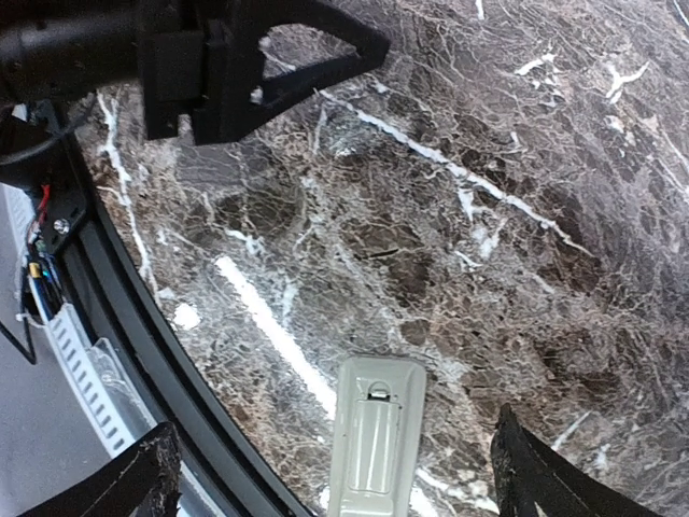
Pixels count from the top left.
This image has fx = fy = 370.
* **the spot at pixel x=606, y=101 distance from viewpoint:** 8 inches
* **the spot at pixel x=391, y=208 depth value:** 9 inches
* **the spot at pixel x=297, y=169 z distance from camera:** 9 inches
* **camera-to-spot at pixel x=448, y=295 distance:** 8 inches
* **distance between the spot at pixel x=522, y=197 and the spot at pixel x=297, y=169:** 6 inches
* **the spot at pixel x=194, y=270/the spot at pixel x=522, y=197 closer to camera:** The spot at pixel x=522, y=197
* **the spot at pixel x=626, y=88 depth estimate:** 8 inches
